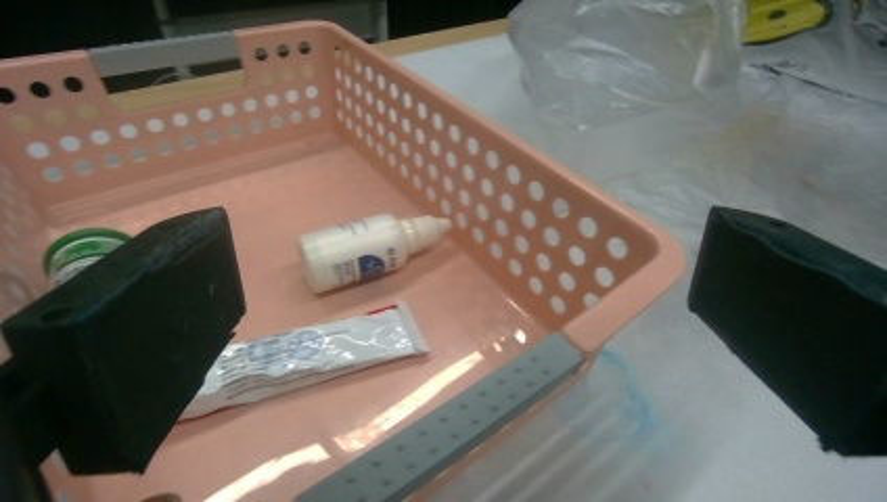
the depth move for the pink perforated basket at (333,143) to reach the small white plastic bottle, relative to the camera, is closer
The way the pink perforated basket at (333,143) must go, vertically in the frame, to land at the small white plastic bottle is down.
